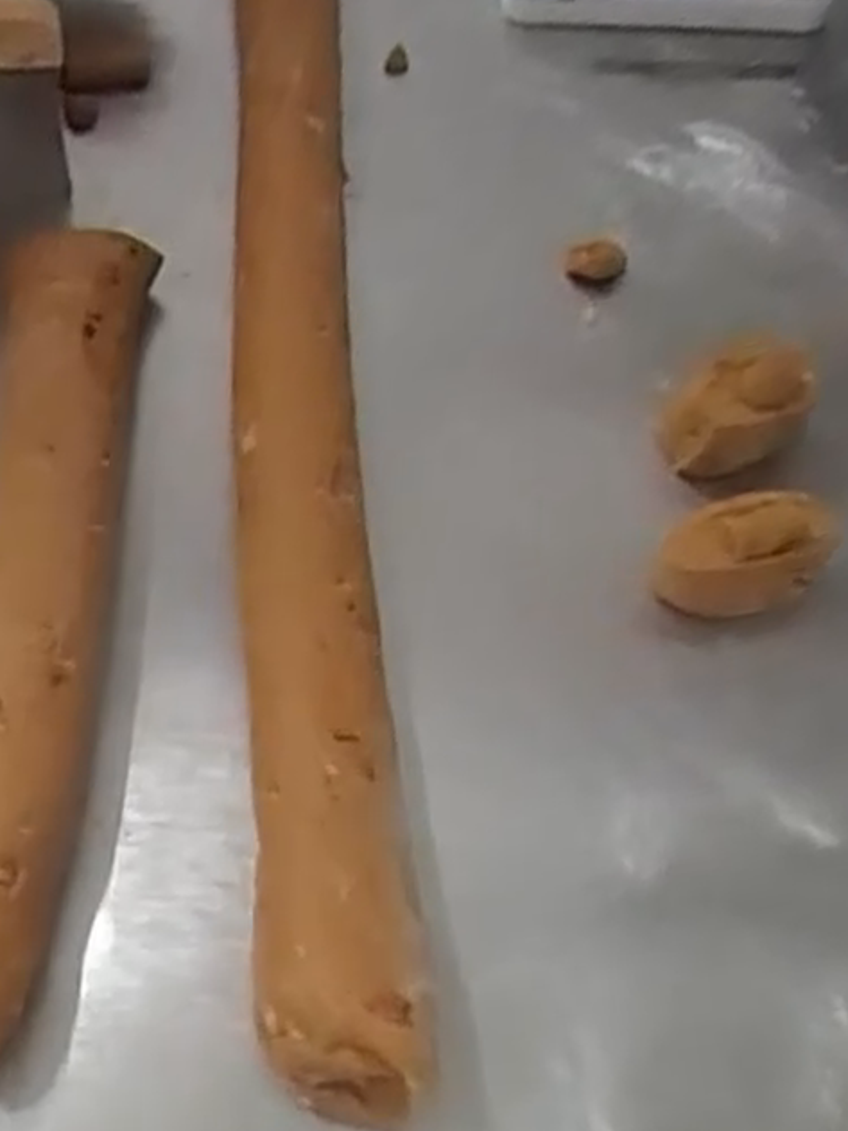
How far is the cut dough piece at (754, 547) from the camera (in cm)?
55.0
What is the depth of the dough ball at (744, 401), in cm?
58.3
